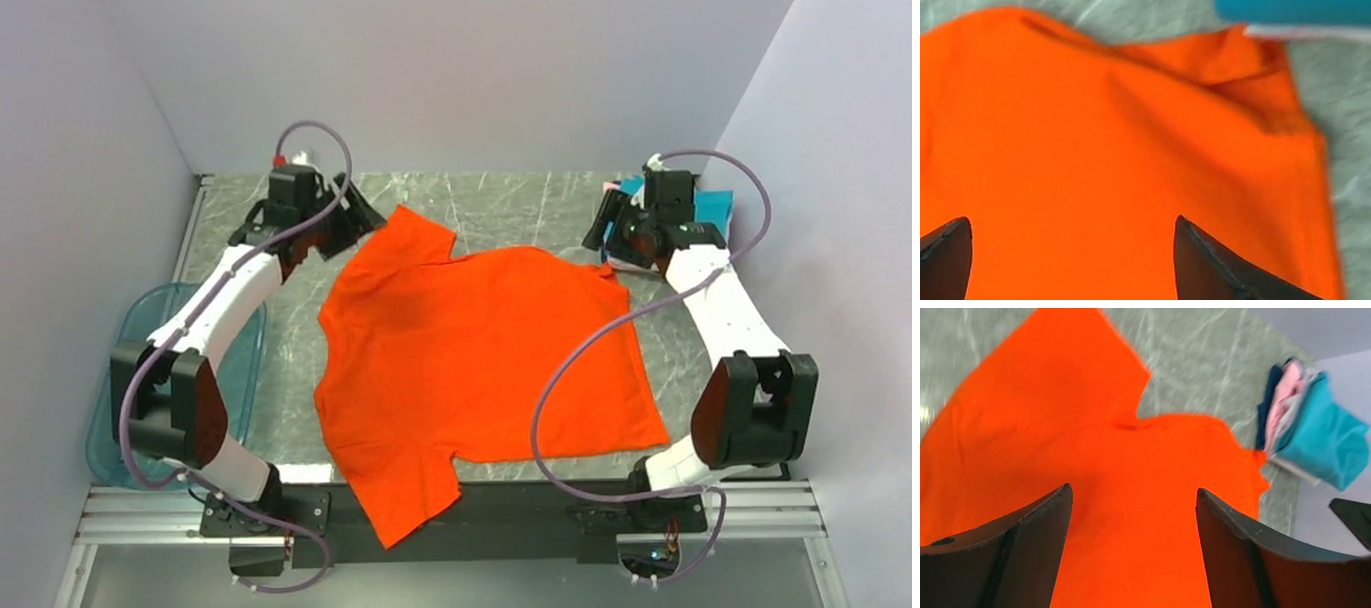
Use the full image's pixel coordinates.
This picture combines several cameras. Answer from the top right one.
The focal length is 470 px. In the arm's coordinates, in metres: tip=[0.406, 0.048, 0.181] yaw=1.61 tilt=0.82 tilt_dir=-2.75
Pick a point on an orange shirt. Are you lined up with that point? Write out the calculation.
Orange shirt: at (1053, 114)
Spot straight below the gripper: (1168, 173)
Error right in the picture ~ -0.079 m
Error up in the picture ~ 0.037 m
Picture right, in the arm's axes = (cos(yaw), sin(yaw)) = (cos(1.61), sin(1.61)) = (-0.039, 0.999)
Picture up, in the arm's axes = (-sin(yaw), cos(yaw)) = (-0.999, -0.039)
Move = error right * picture right + error up * picture up = -0.079 * (-0.039, 0.999) + 0.037 * (-0.999, -0.039) = (-0.034, -0.080) m
Target = tip + move = (0.406, 0.048) + (-0.034, -0.080) = (0.372, -0.032) m
Length of the move = sqrt((-0.034)**2 + (-0.080)**2) = 0.087 m
Lined up (within 0.02 m)? 0.087 >= 0.02, so no
